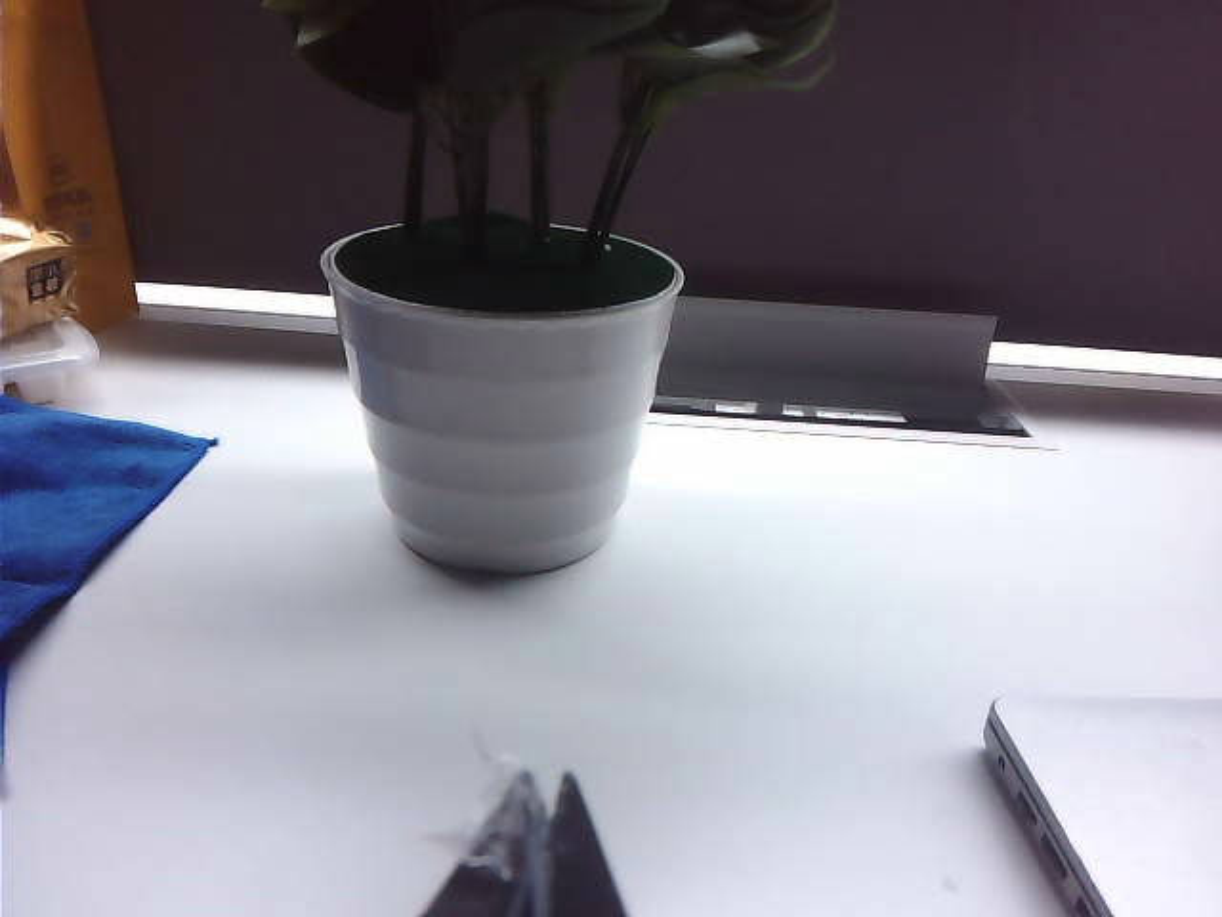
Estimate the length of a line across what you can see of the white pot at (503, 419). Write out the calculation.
Physical size ~ 12.5 cm
Edge pixels: (360, 399), (646, 412)
Size in pixels = sqrt((646 - 360)**2 + (412 - 399)**2) = 286 px
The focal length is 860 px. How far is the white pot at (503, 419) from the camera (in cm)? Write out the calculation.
Distance = focal length * physical size / size in pixels = 860 * 12.5 / 286 = 37.6 cm
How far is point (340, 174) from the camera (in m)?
0.644
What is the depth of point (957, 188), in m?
0.642
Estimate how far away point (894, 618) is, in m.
0.391
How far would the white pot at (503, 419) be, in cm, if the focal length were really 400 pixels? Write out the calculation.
Distance = focal length * physical size / size in pixels = 400 * 12.5 / 286 = 17.5 cm
